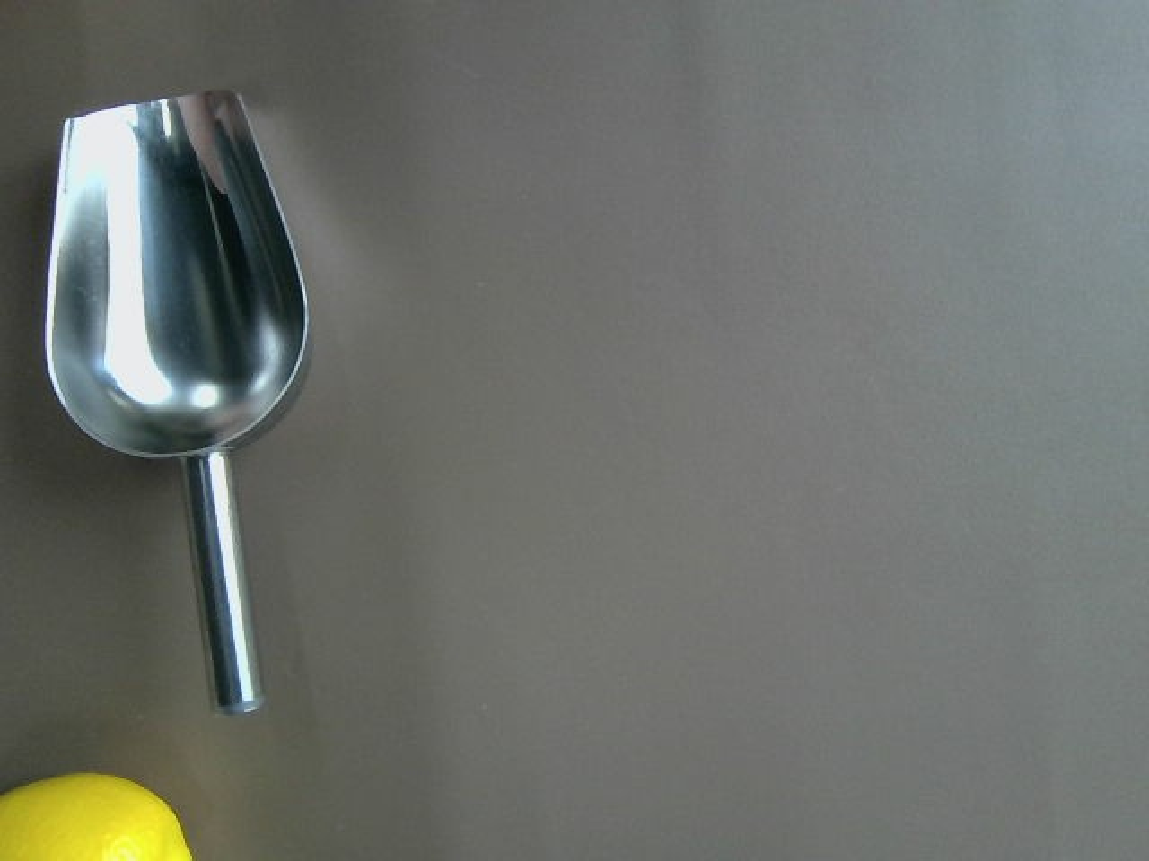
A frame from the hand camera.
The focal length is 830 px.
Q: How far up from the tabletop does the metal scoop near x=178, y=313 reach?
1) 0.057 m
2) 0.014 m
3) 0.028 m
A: 1)
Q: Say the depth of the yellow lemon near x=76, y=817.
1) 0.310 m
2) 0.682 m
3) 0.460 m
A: 1)
